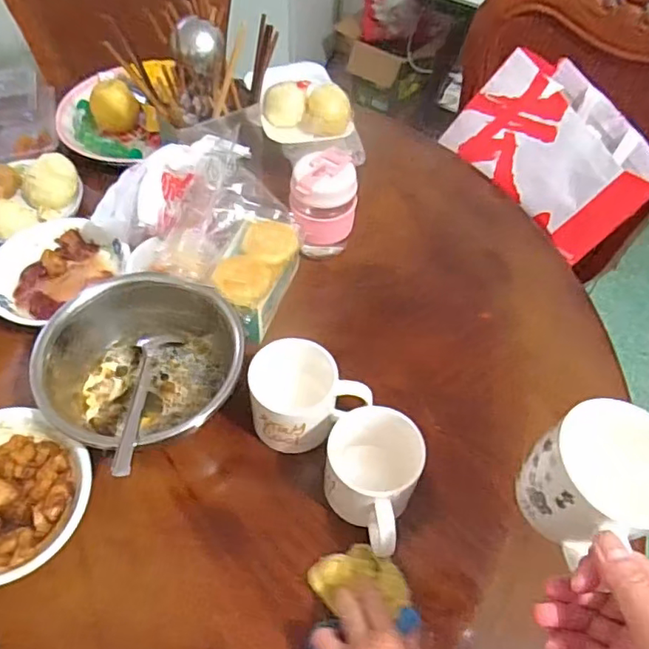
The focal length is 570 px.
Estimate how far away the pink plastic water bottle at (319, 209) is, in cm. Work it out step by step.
Edges: (323, 149), (323, 257)
Actual size: about 14.1 cm
Size in pixels = 257 - 149 = 108 px
Distance from the camera = focal length * actual size / size in pixels = 570 * 14.1 / 108 = 74.4 cm
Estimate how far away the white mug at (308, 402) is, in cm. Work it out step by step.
Edges: (250, 396), (373, 396)
Actual size: about 13.2 cm
Size in pixels = 373 - 250 = 123 px
Distance from the camera = focal length * actual size / size in pixels = 570 * 13.2 / 123 = 61.2 cm
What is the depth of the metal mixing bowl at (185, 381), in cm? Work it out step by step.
Edges: (29, 362), (243, 362)
Actual size: about 23.8 cm
Size in pixels = 243 - 29 = 214 px
Distance from the camera = focal length * actual size / size in pixels = 570 * 23.8 / 214 = 63.4 cm
